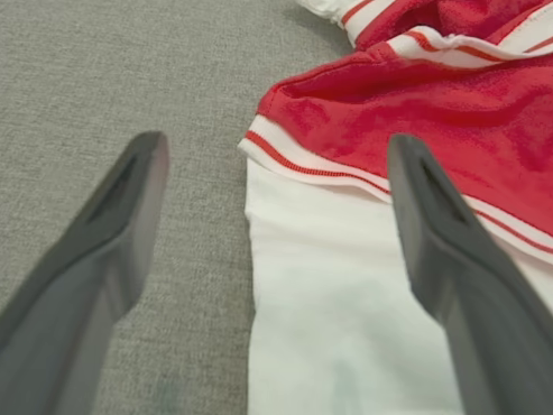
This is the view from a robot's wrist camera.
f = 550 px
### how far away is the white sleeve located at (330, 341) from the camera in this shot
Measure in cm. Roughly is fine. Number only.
16

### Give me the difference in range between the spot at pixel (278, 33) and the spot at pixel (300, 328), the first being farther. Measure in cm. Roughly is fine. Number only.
12

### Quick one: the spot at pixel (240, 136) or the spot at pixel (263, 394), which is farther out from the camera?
spot at pixel (240, 136)

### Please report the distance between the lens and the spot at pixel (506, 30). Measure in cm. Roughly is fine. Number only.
23

